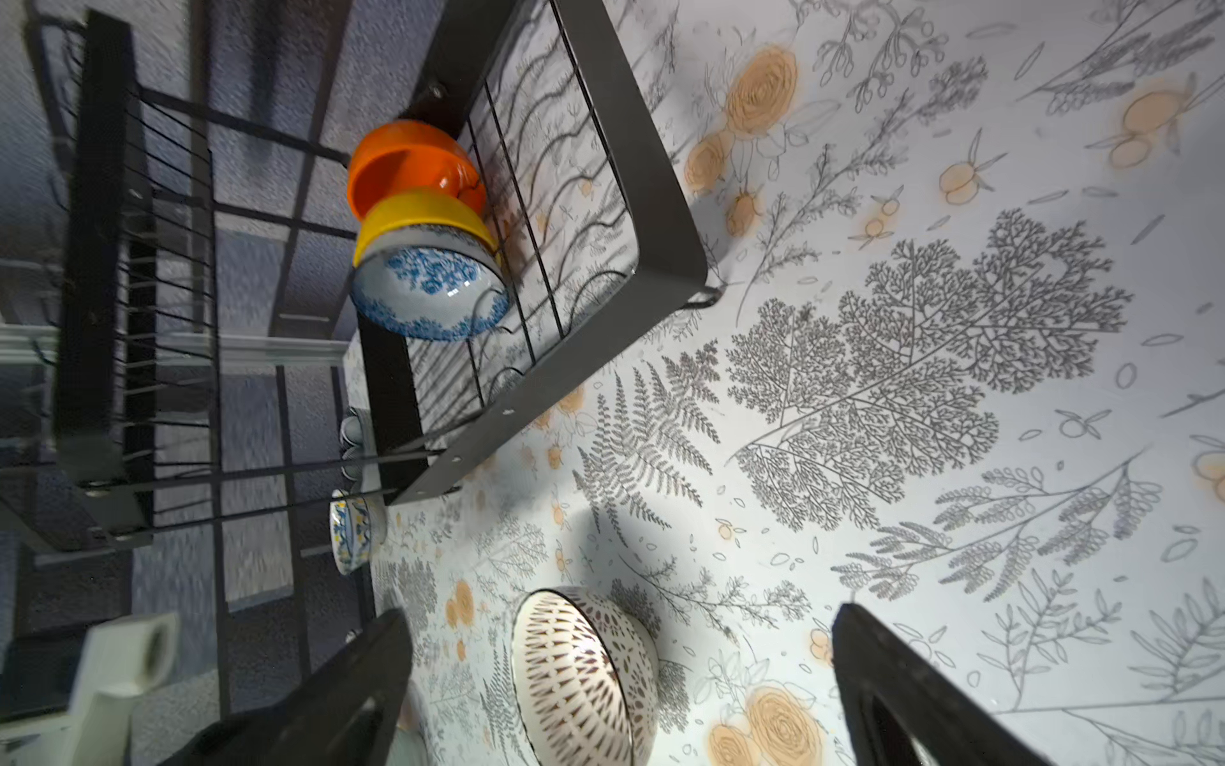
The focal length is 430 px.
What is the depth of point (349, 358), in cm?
79.1
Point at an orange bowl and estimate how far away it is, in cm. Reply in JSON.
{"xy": [393, 173], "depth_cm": 39.5}
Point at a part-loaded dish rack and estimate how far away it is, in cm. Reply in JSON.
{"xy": [150, 280], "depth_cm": 37.7}
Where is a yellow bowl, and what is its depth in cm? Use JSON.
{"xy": [423, 205], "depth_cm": 32.0}
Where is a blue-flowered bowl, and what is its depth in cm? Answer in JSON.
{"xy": [427, 280], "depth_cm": 39.2}
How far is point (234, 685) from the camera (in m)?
0.602
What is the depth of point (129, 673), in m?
0.194
